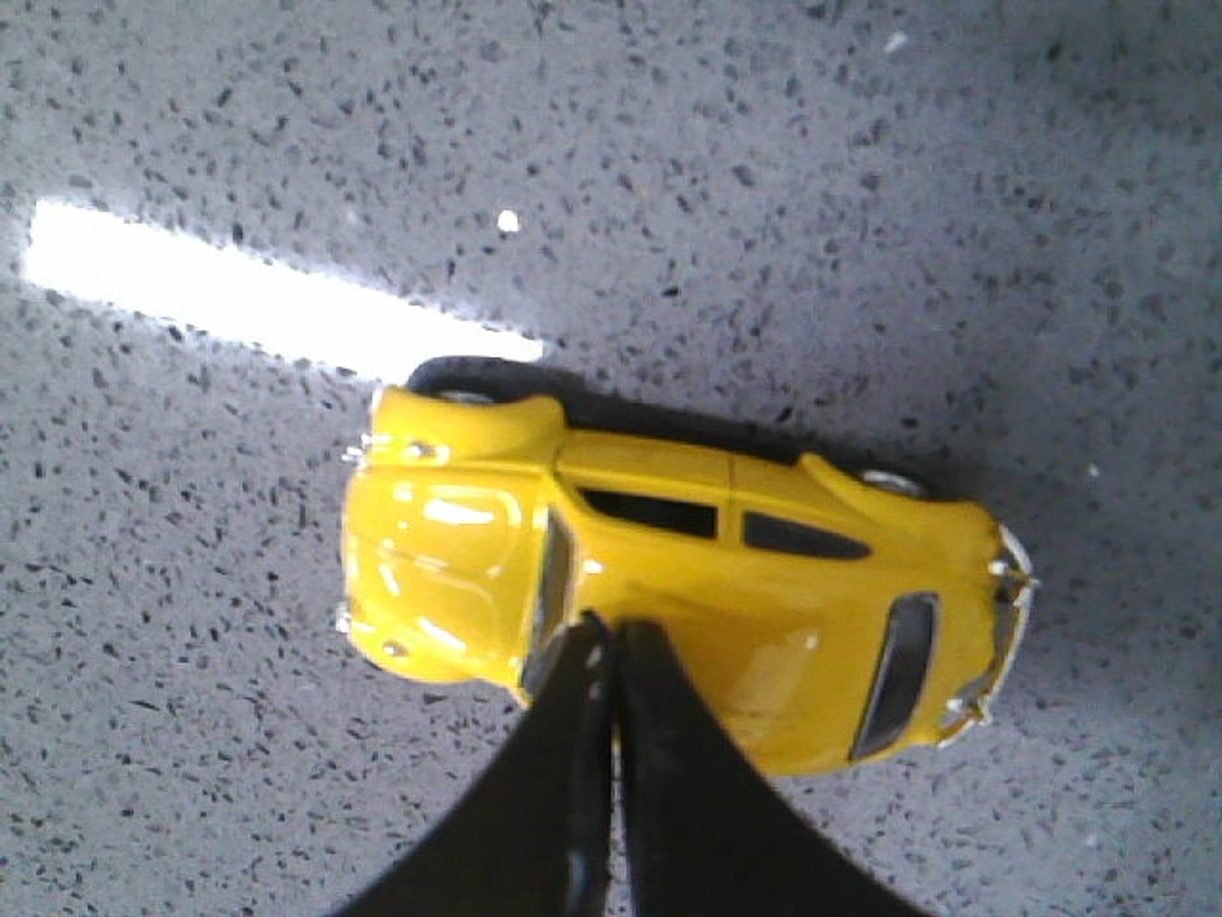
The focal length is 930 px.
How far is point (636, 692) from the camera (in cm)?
9.5
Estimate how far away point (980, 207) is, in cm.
14.4
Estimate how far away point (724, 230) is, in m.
0.147
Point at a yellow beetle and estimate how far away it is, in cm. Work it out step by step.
Position in the image: (842, 612)
Edges: (348, 500), (1006, 668)
Apparent size = √((1006 - 348)² + (668 - 500)²) = 679 px
Real size ≈ 10.4 cm
Distance from the camera = focal length × real size / apparent size = 930 × 10.4 / 679 = 14.2 cm
